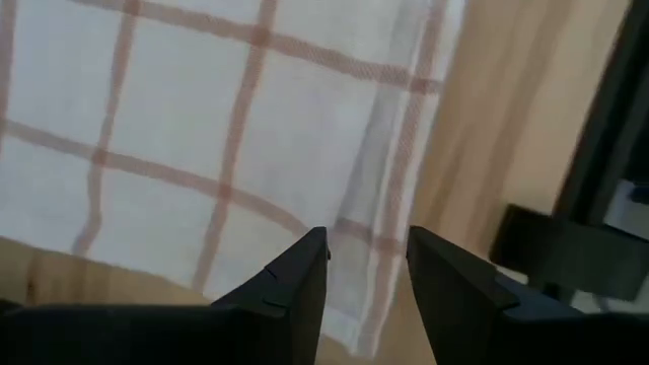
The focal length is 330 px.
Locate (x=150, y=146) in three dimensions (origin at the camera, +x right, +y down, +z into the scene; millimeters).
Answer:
(-81, -18, 150)

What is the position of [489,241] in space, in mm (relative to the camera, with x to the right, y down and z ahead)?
(68, 23, 137)

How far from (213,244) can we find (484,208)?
12.2cm

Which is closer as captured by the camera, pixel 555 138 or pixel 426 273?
pixel 426 273

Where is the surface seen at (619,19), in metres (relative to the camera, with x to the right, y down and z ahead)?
(0.108, -0.062, 0.121)

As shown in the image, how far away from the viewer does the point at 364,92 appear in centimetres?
13.5

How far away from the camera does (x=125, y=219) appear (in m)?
0.157

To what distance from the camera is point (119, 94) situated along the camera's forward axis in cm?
14.8

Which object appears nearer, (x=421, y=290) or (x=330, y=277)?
(x=421, y=290)

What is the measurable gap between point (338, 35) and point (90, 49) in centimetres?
11.2

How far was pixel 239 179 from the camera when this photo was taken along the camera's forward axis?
14.7 cm

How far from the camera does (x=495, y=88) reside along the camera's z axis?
0.424 ft

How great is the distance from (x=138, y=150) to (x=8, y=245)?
91 mm

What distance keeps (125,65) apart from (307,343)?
143 millimetres

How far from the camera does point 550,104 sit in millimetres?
128

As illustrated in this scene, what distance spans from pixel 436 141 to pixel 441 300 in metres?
0.075

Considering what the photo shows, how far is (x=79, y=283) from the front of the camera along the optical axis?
165 mm

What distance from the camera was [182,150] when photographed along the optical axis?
0.149 meters

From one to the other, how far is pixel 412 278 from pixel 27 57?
0.193m

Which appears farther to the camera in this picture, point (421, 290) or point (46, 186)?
point (46, 186)

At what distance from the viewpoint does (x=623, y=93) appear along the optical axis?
0.408 ft
